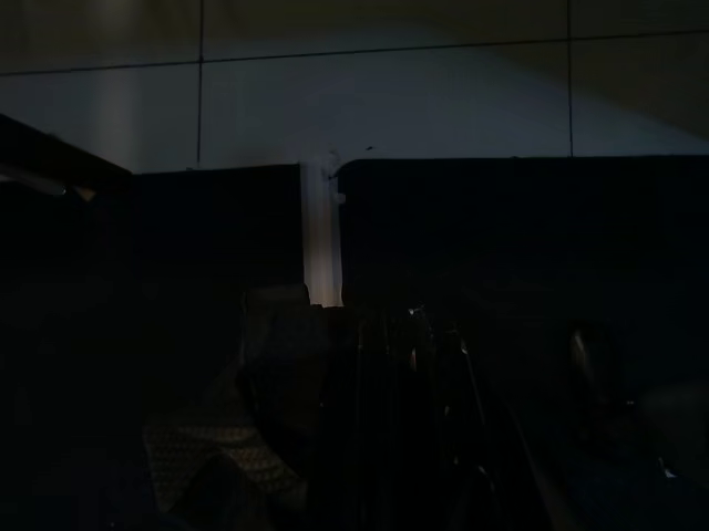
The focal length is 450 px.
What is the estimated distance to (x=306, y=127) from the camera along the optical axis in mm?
716

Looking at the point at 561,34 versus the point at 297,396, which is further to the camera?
the point at 561,34

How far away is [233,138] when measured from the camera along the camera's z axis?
730mm

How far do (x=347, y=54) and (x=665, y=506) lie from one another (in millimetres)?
822

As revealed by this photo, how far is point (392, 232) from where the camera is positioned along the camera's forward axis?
26.97 inches

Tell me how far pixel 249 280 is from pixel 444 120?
39.2 centimetres

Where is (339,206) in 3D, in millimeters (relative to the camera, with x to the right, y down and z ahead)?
(-30, -88, 696)

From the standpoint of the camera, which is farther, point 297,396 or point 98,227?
point 98,227

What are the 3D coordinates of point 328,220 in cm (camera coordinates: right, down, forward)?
(-4.7, -6.6, 69.7)

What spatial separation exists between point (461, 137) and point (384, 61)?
0.577 ft

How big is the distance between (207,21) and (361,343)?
83.5 centimetres

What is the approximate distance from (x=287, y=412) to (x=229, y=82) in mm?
755

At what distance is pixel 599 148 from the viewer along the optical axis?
66.9 centimetres

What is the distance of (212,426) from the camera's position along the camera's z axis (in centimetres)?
9.5

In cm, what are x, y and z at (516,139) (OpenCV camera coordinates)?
(23.9, -18.7, 68.1)

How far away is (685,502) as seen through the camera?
62.8 centimetres

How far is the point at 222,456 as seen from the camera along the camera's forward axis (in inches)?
3.66

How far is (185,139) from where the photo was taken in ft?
2.432

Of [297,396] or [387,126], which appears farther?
[387,126]

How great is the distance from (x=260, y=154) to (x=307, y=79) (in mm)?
144

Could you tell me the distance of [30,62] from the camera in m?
0.807
